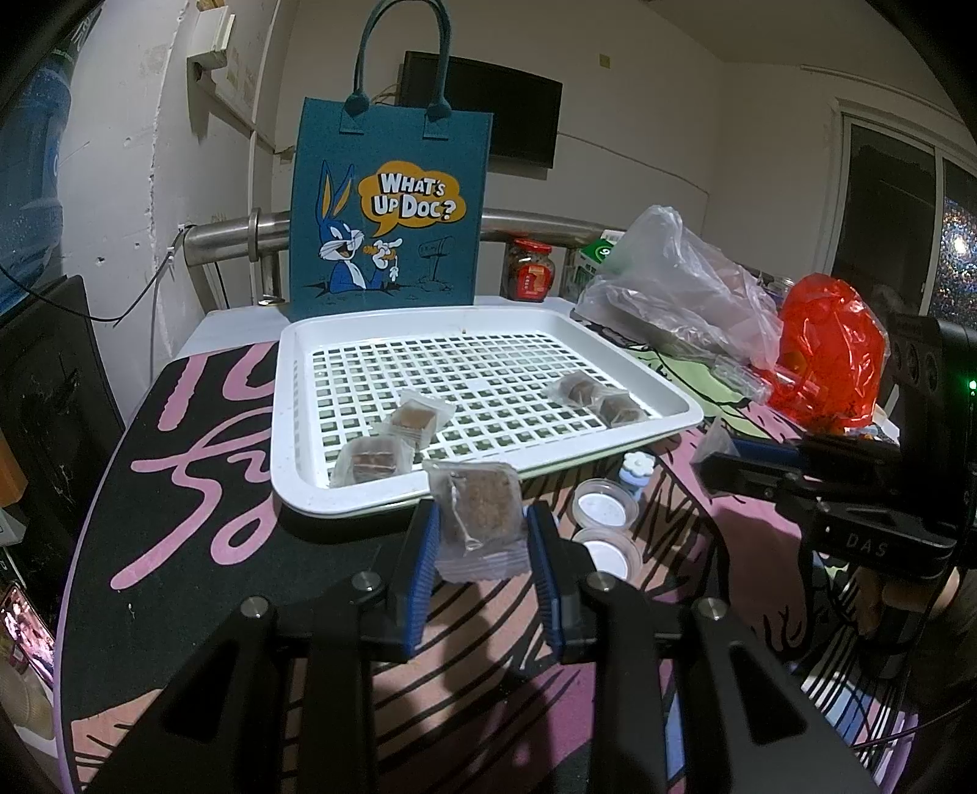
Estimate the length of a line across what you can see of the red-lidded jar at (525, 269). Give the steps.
Actual size ≈ 8.3 cm
Edge pixels: (504, 267), (554, 273)
Apparent size = √((554 − 504)² + (273 − 267)²) = 50 px
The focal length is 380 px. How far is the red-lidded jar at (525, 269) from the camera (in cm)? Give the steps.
Distance from the camera = focal length × actual size / apparent size = 380 × 8.3 / 50 = 63.1 cm
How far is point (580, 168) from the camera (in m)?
1.613
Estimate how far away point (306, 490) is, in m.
0.158
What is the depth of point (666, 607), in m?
0.072
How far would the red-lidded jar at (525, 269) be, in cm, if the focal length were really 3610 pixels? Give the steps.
Distance from the camera = focal length × actual size / apparent size = 3610 × 8.3 / 50 = 599.3 cm
